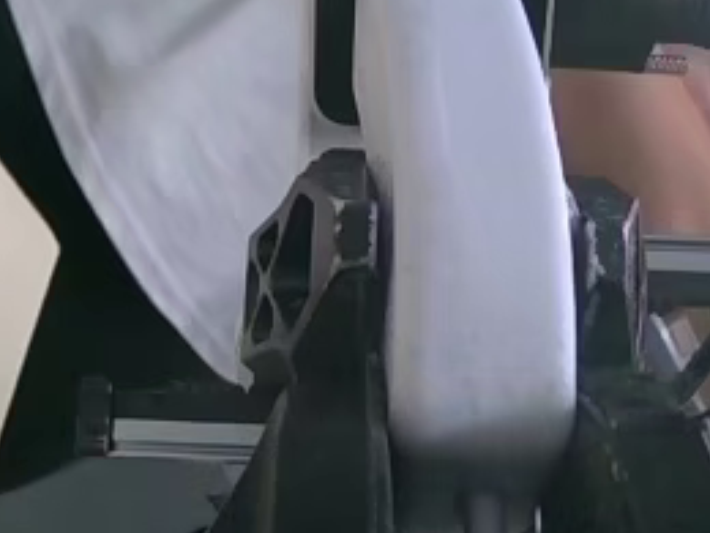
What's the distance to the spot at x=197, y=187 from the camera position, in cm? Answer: 69.1 cm.
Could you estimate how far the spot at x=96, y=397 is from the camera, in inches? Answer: 6.5 in.
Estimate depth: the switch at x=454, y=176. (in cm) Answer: 8.5 cm.
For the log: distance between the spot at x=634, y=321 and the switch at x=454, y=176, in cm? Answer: 2.1 cm.
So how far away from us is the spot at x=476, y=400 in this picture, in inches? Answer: 3.1 in.
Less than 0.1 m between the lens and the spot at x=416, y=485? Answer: Yep.
